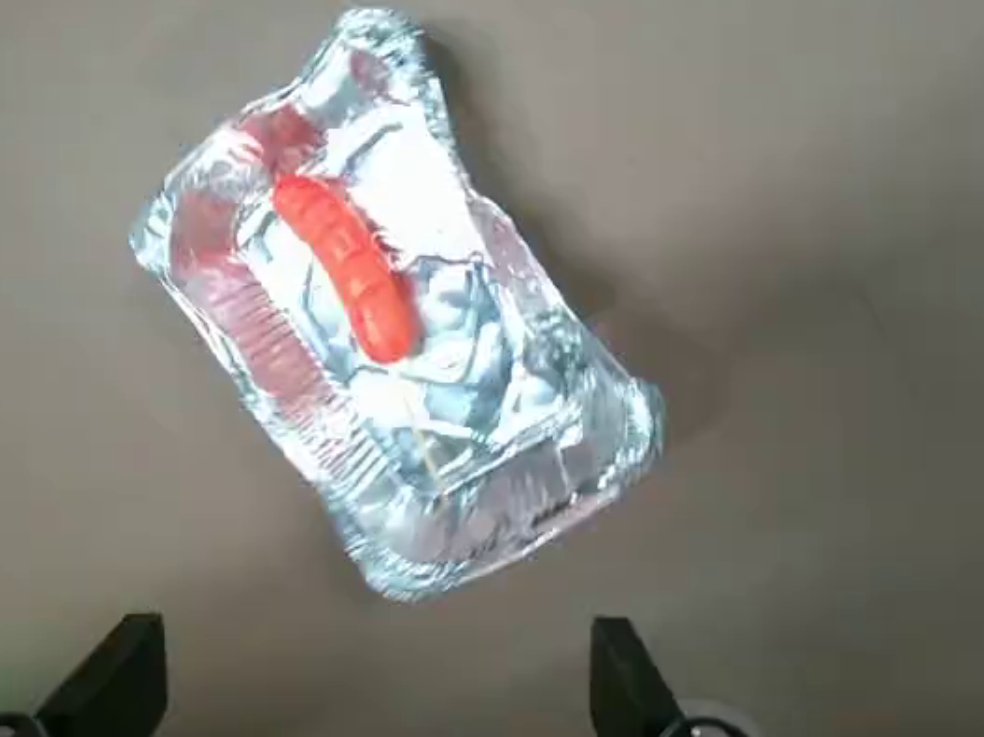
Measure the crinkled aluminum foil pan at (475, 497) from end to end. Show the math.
Physical size: about 22.7 cm
Opposite edges: (250, 105), (557, 537)
Apparent size = sqrt((557 - 250)^2 + (537 - 105)^2) = 530 px
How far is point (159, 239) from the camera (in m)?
0.318
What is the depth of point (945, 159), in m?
0.298
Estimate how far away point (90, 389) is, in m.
0.400
